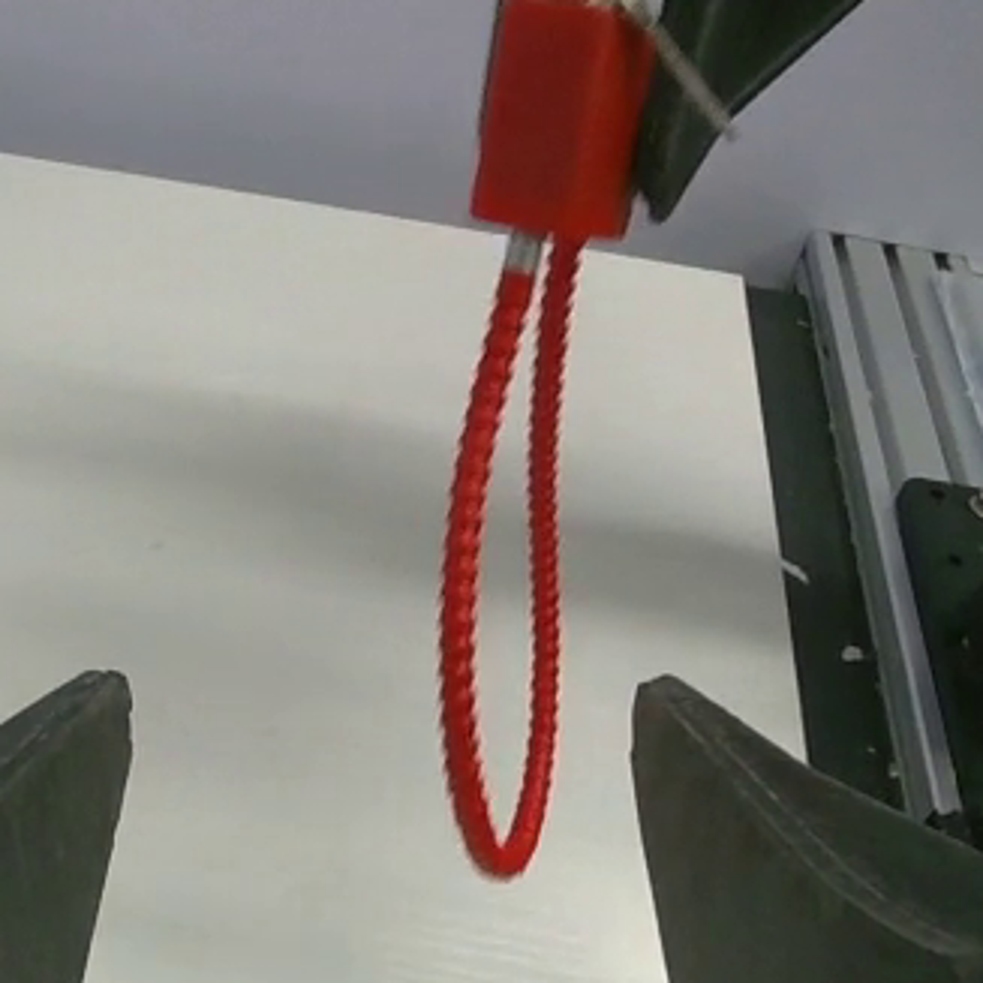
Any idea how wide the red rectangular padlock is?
2.2 centimetres
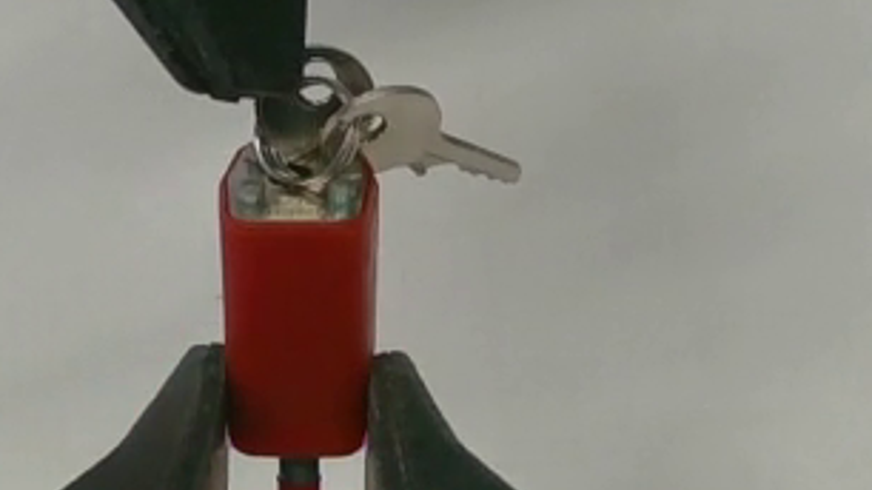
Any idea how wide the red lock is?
1.7 centimetres
